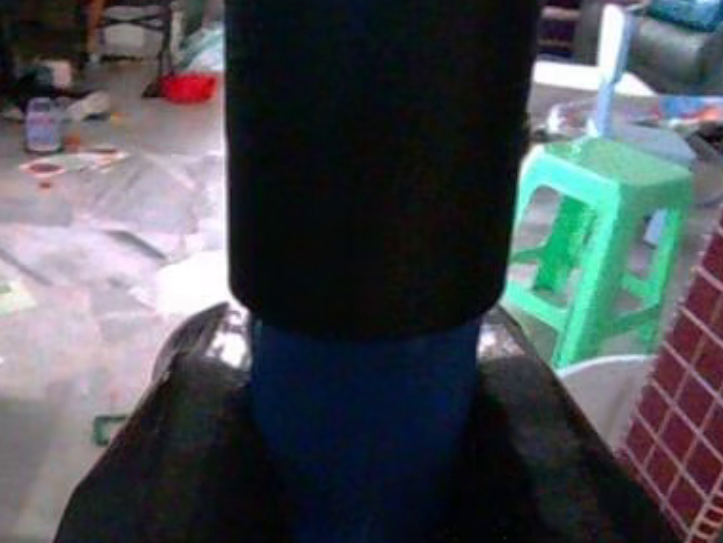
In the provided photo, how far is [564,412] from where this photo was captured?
73mm

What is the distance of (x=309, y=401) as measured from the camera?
64 mm

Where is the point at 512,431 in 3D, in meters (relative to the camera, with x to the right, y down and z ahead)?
(0.013, 0.014, 0.068)

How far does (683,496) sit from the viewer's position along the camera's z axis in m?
0.86

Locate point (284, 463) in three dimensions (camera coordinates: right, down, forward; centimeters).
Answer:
(-0.7, 1.7, 6.6)

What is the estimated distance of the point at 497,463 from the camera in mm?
68

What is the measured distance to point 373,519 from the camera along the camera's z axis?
0.224 ft

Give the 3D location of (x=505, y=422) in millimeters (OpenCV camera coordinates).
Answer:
(12, 13, 69)

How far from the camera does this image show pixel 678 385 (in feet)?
2.89

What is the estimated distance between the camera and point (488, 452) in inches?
2.75

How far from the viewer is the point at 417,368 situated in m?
0.07

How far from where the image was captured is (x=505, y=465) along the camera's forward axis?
67 millimetres
